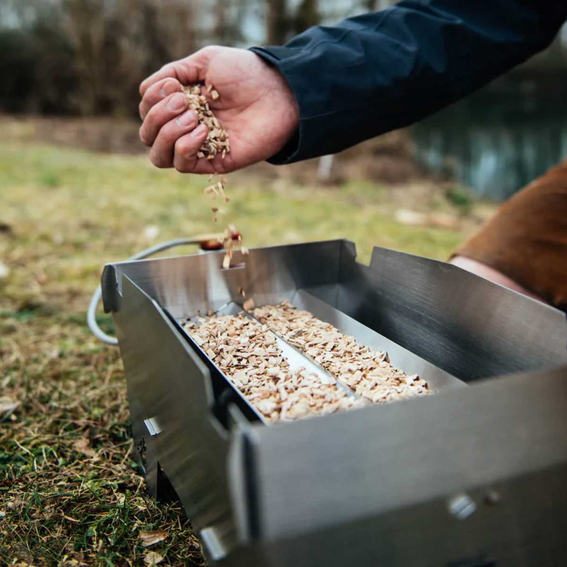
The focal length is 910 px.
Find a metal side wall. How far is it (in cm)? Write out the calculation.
Pixel: (174, 413)
Opposite edges: (126, 279), (224, 544)
Apparent span = √((224 - 126)² + (544 - 279)²) = 283 px
True span ≈ 17.6 cm
Depth = focal length × true span / apparent span = 910 × 17.6 / 283 = 56.6 cm
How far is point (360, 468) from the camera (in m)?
0.480
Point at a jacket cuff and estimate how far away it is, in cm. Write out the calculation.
Pixel: (299, 133)
Opposite edges: (277, 47), (292, 162)
Apparent span = √((292 - 277)² + (162 - 47)²) = 116 px
True span ≈ 9.0 cm
Depth = focal length × true span / apparent span = 910 × 9.0 / 116 = 70.6 cm
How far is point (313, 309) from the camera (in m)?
0.735
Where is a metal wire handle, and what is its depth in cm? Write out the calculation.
Pixel: (99, 289)
Opposite edges: (90, 328), (192, 236)
Apparent span = √((192 - 90)² + (328 - 236)²) = 137 px
True span ≈ 11.1 cm
Depth = focal length × true span / apparent span = 910 × 11.1 / 137 = 73.7 cm
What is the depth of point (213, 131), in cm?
70.6
